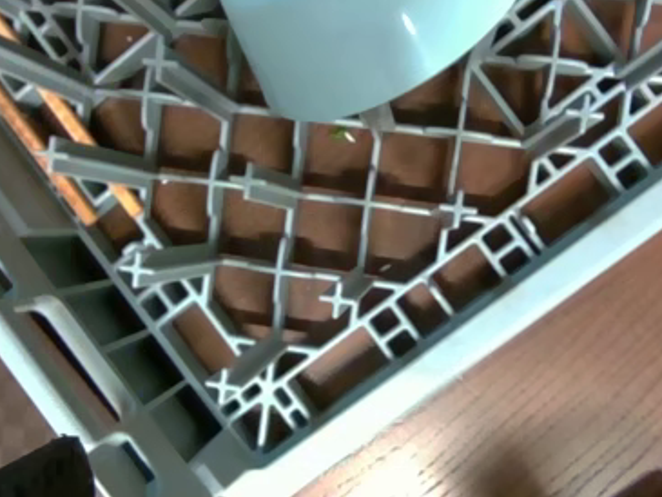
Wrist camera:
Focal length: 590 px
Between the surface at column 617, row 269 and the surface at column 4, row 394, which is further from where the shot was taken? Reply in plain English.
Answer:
The surface at column 4, row 394, I'd say.
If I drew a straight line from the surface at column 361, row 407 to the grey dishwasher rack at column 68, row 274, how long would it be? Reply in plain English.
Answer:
That's roughly 14.9 cm.
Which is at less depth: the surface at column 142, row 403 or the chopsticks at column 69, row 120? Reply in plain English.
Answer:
It looks like the surface at column 142, row 403 is nearer.
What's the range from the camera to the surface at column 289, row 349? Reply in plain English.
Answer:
Close to 28.7 cm.
